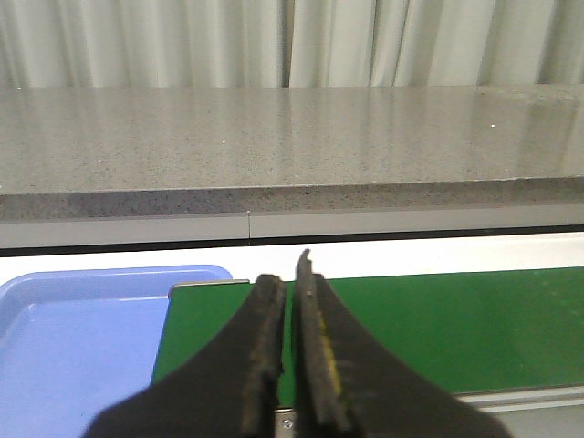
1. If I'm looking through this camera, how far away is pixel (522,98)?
The depth is 1075 mm.
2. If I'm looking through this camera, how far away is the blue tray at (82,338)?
The depth is 476 mm.
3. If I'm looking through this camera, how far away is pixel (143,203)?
The depth is 599 mm.
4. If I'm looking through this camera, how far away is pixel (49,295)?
The depth is 524 mm.
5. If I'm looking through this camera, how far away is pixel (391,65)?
The depth is 1143 mm.
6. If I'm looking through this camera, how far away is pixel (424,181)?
The depth is 628 mm.
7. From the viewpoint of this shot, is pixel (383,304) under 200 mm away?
No.
